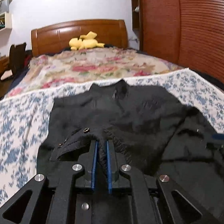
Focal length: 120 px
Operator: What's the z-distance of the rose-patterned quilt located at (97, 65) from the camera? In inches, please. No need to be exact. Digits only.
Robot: 37
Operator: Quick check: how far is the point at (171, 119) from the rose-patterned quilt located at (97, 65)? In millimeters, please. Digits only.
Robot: 790
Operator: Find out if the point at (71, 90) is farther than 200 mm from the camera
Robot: yes
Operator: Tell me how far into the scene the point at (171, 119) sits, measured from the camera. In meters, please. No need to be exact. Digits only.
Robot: 0.31
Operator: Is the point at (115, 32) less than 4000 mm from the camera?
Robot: yes
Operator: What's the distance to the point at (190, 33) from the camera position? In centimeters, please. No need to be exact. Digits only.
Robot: 73
